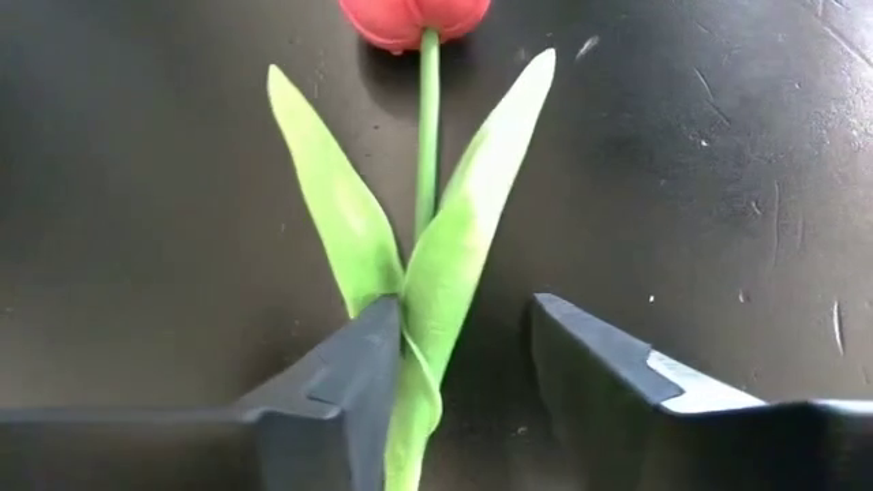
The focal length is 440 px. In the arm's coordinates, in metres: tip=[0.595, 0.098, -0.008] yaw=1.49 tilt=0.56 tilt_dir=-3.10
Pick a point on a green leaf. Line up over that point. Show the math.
Green leaf: pixel (424, 314)
Spot straight below the gripper: (476, 316)
Error right in the image ≈ -0.011 m
Error up in the image ≈ 0.000 m
Image right, in the arm's axes = (cos(yaw), sin(yaw)) = (cos(1.49), sin(1.49)) = (0.081, 0.997)
Image up, in the arm's axes = (-sin(yaw), cos(yaw)) = (-0.997, 0.081)
Move = error right · image right + error up · image up = -0.011 · (0.081, 0.997) + 0.000 · (-0.997, 0.081) = (-0.001, -0.011) m
New position = tip + move = (0.595, 0.098) + (-0.001, -0.011) = (0.594, 0.087) m
Length of the move = √((-0.001)² + (-0.011)²) = 0.011 m
Lined up before moving (within 0.02 m)? 0.011 < 0.02, so yes
